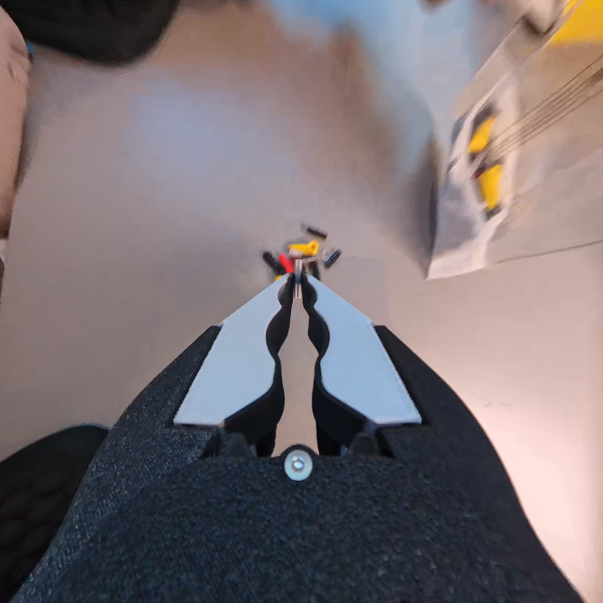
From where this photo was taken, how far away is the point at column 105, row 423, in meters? 0.174
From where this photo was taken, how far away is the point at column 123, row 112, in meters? 0.205
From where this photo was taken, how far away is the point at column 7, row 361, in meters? 0.179
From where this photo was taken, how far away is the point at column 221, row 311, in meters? 0.186
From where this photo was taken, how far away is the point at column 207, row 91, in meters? 0.208
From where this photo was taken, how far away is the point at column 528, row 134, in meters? 0.144
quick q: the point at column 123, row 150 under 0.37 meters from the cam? yes
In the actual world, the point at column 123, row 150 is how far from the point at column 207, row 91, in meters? 0.083
